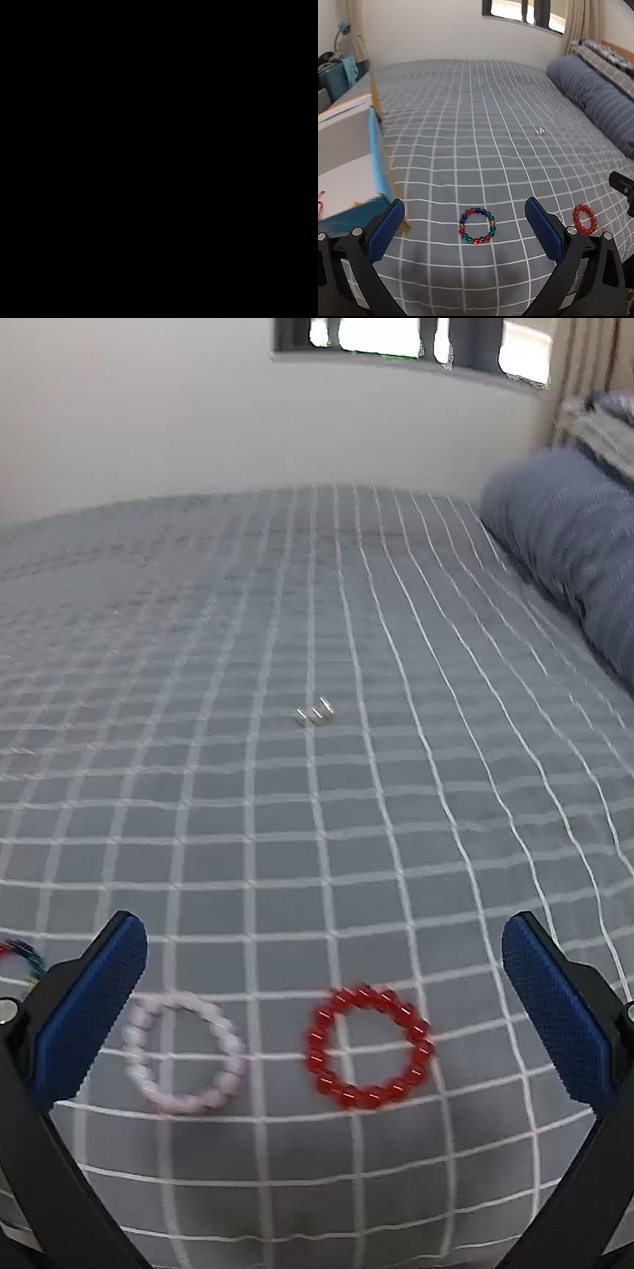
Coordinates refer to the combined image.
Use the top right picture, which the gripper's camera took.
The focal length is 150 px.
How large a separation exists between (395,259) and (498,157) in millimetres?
290

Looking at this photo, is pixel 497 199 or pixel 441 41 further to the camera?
pixel 441 41

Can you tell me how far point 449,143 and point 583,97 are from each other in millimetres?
772

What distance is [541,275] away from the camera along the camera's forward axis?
0.534ft

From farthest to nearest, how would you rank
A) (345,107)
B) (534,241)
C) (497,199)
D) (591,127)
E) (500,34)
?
(500,34) → (591,127) → (345,107) → (497,199) → (534,241)

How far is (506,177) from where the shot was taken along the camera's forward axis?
0.985 feet

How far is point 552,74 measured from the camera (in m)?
0.867

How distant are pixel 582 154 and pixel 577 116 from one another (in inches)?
13.54

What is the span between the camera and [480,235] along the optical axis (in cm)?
21.8

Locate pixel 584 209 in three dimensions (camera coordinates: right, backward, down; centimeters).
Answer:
(24.5, -25.5, 11.2)

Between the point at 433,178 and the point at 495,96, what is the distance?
1.632 feet

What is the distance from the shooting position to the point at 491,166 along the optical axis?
317 millimetres

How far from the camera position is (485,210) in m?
0.249

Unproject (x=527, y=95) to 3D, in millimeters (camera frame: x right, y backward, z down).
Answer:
(265, -686, -314)

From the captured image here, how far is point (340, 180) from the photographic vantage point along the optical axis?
0.242 m

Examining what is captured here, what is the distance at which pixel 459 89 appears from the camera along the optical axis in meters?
0.662

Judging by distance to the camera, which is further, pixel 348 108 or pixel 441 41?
pixel 441 41
